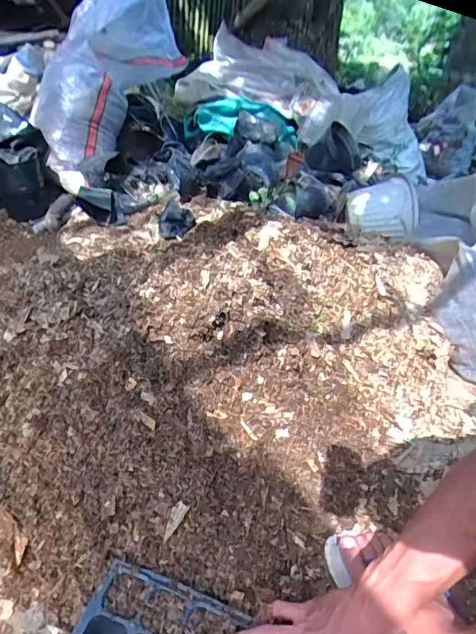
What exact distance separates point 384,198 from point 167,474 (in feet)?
3.21

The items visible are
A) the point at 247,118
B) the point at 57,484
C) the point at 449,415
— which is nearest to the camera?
the point at 57,484

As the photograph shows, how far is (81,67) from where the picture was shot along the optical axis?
1543mm

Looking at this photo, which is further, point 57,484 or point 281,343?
point 281,343

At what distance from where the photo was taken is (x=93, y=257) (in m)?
1.19

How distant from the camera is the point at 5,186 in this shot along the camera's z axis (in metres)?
1.38

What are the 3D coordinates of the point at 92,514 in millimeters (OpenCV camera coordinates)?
(-197, 267, 577)

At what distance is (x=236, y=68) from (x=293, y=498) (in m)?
2.21

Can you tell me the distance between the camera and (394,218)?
124.8 cm

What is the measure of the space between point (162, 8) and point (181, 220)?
2.945 feet

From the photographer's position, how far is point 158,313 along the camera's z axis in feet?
2.33

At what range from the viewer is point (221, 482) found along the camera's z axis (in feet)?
2.02

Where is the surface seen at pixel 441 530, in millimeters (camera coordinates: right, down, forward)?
(184, 194, 402)

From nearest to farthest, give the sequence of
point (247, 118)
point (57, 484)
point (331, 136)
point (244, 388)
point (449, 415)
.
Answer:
point (57, 484) < point (244, 388) < point (449, 415) < point (331, 136) < point (247, 118)

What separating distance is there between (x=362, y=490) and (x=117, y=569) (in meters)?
0.37

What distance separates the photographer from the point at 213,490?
1.979 ft

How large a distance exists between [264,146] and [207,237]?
2.510ft

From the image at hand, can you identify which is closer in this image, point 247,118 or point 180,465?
point 180,465

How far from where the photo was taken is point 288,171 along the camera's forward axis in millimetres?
1753

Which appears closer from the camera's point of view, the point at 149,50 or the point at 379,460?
the point at 379,460

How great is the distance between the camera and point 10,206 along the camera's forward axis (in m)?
1.42

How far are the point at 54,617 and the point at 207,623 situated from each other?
0.660 ft

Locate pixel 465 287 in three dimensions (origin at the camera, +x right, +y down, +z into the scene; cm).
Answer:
(44.0, -5.4, 90.8)
